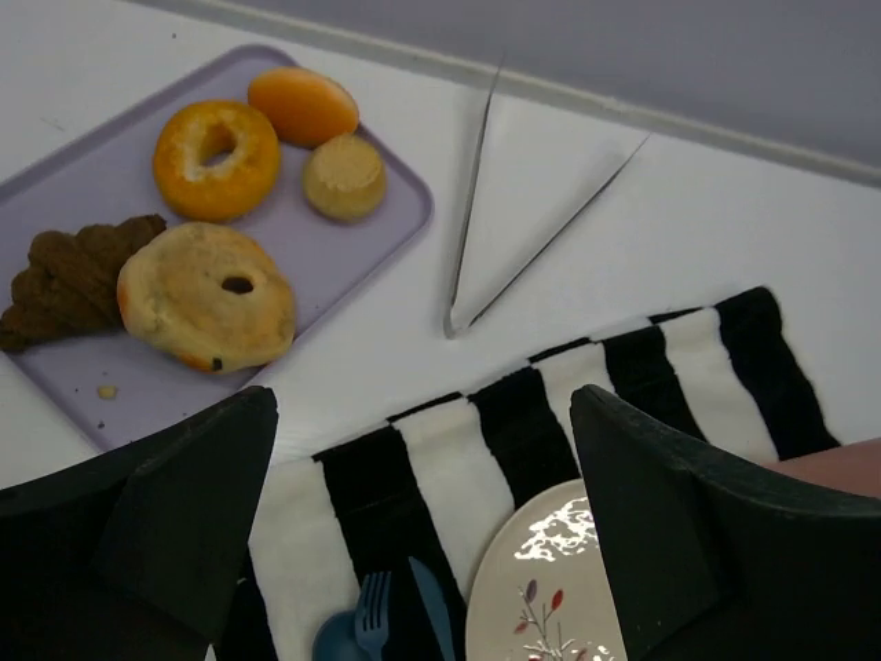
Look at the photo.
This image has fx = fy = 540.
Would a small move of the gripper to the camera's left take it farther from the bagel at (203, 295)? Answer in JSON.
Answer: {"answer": "no"}
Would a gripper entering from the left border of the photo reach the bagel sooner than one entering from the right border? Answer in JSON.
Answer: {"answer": "yes"}
